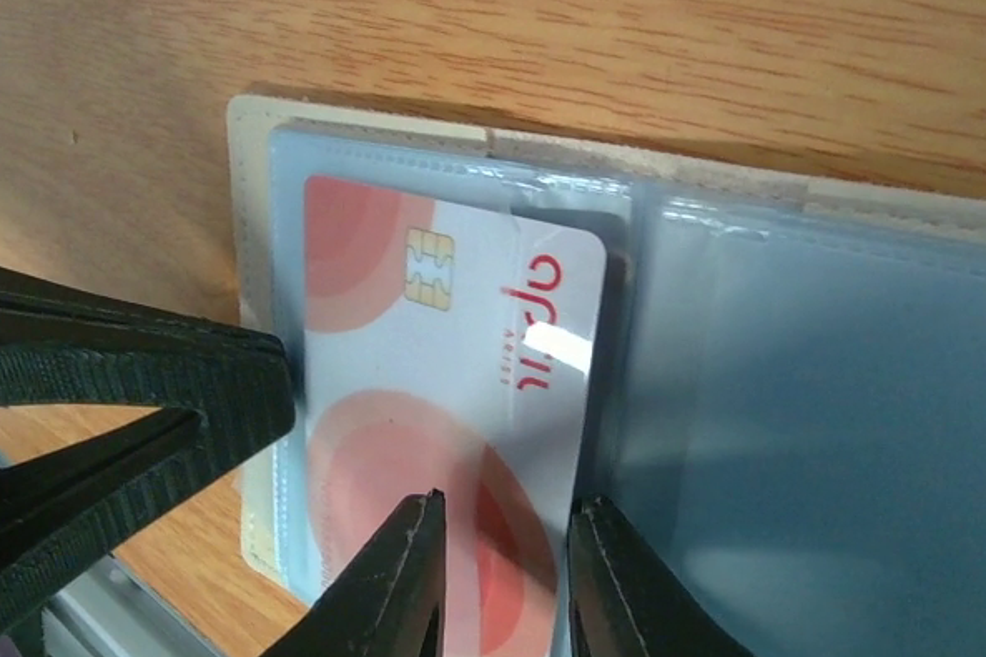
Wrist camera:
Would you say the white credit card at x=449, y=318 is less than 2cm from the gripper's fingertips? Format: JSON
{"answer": false}
